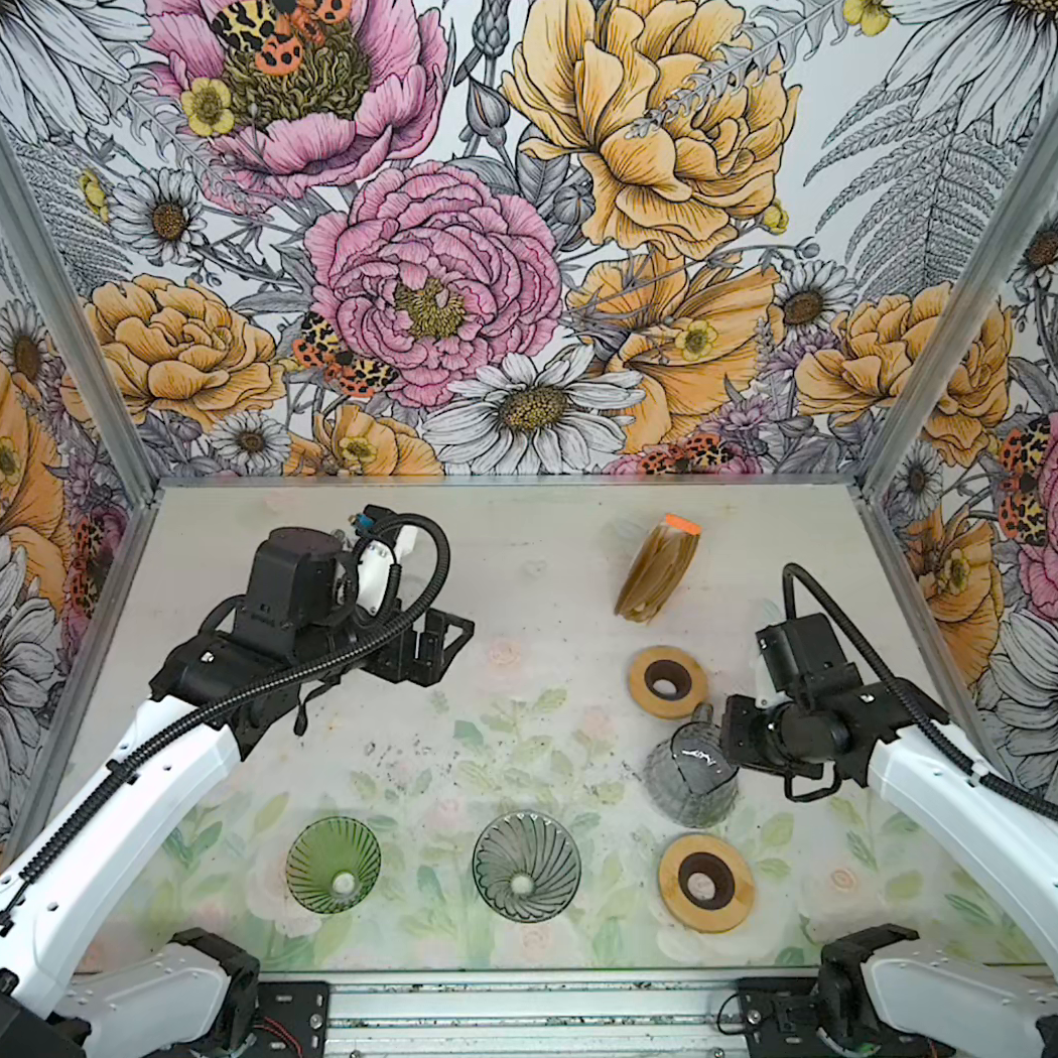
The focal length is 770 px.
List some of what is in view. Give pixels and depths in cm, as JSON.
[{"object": "brown coffee filter stack", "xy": [659, 563], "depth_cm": 104.7}, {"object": "grey glass dripper", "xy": [527, 867], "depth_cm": 83.0}, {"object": "green glass dripper", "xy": [334, 865], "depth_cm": 83.0}]
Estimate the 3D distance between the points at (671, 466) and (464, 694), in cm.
55.9
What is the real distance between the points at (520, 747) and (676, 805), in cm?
19.7
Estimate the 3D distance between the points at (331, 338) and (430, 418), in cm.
19.8
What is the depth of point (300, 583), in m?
0.57
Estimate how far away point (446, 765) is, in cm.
93.2
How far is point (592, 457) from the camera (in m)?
1.27
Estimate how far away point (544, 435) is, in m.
1.23
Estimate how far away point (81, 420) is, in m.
1.10
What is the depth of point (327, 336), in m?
1.09
